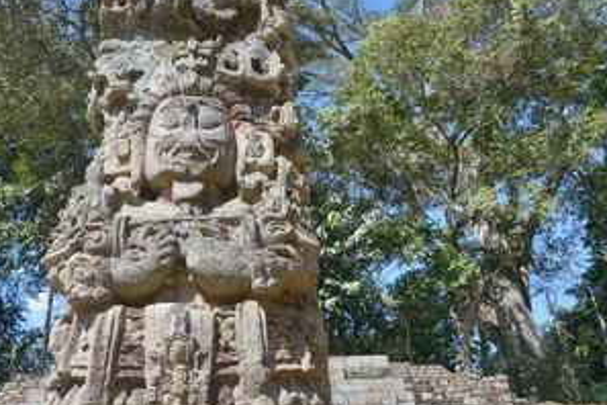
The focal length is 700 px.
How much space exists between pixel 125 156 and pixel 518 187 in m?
12.4

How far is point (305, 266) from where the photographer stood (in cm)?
353

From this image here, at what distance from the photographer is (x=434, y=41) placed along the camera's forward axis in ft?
51.3

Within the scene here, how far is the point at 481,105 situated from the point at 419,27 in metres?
2.10

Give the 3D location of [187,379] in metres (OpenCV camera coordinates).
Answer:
(-0.53, 0.80, 3.08)

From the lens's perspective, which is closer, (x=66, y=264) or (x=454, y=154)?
(x=66, y=264)

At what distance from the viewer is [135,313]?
3.36 m

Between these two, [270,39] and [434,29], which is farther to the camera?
[434,29]

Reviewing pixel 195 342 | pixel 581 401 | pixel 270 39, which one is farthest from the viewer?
pixel 581 401

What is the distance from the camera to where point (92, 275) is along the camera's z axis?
340 centimetres

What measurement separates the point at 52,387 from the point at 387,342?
14.4m

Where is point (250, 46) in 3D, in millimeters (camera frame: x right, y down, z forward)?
(-350, -983, 4542)

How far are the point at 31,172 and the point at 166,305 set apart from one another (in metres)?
14.1

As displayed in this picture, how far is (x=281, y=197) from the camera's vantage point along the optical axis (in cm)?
374

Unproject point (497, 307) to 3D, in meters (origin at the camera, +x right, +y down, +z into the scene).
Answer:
(4.28, 2.39, 16.14)

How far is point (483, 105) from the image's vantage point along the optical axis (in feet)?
50.5

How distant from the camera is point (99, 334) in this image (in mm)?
3214

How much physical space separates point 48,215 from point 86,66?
11.7 ft

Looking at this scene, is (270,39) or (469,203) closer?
(270,39)

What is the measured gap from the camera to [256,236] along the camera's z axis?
3.53m

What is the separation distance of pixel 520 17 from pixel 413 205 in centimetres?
433

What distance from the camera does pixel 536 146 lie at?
1491 centimetres

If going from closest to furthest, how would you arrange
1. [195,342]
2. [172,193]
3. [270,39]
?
1. [195,342]
2. [172,193]
3. [270,39]
